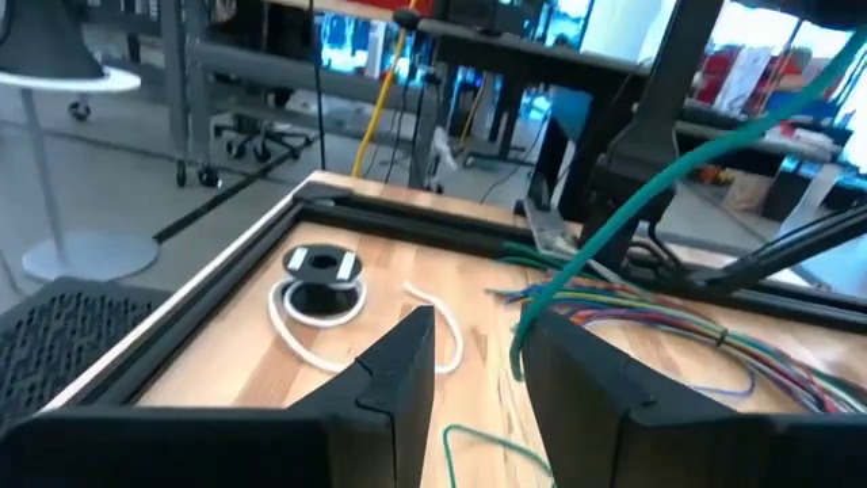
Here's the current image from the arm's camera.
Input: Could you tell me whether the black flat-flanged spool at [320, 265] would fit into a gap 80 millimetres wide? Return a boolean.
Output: true
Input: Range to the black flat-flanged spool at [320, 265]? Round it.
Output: approx. 0.38 metres
